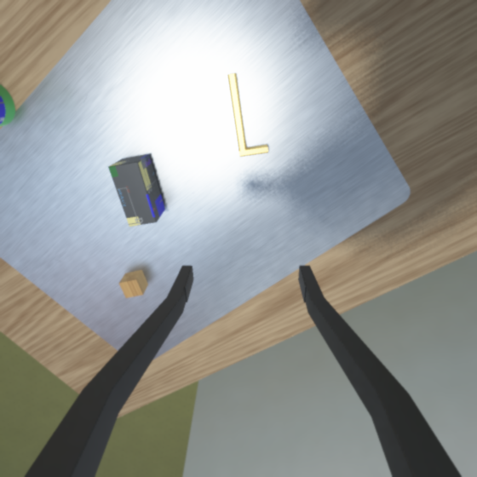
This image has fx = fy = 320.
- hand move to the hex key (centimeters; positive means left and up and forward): +1, +6, +19
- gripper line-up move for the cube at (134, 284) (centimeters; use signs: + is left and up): +14, -13
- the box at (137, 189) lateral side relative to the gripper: left
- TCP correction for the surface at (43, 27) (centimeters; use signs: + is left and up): +20, +15
